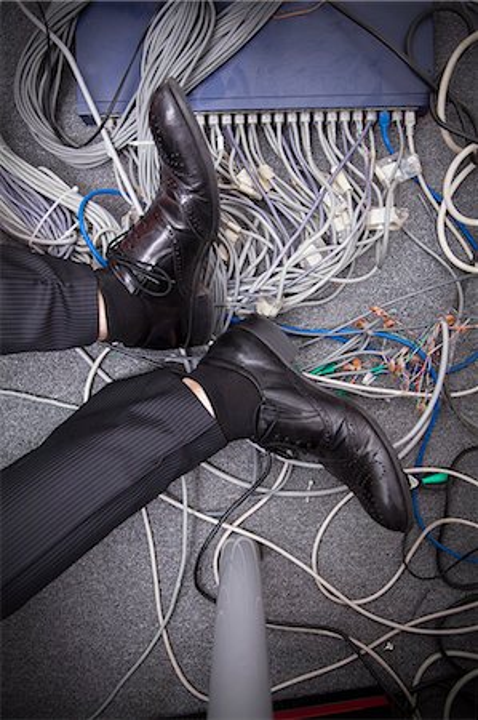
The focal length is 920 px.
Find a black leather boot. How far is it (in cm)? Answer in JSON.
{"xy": [175, 229], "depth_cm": 99.6}
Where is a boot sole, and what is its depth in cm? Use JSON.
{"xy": [288, 357], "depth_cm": 104.2}
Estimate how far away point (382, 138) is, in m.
1.120
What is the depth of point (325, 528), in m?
1.111
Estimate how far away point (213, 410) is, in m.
0.961
